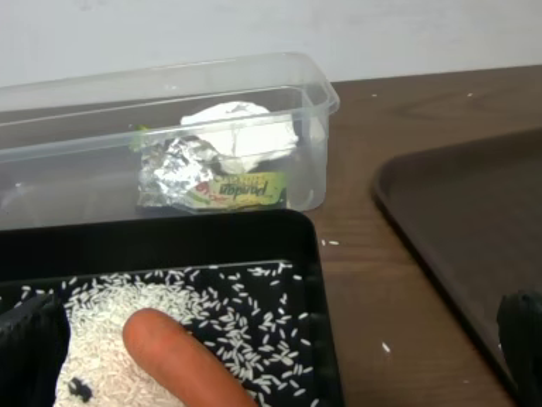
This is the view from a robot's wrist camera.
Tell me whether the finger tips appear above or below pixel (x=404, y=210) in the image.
Below.
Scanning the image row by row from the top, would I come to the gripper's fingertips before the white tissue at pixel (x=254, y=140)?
No.
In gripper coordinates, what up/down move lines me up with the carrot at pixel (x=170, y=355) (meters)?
0.124 m down.
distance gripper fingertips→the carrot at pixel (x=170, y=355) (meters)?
~0.167 m.
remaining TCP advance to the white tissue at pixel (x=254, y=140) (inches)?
~9.1 in.
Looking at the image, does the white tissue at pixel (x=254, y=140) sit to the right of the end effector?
No.
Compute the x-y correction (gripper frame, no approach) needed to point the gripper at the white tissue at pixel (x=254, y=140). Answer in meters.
0.022 m to the left, then 0.065 m down.
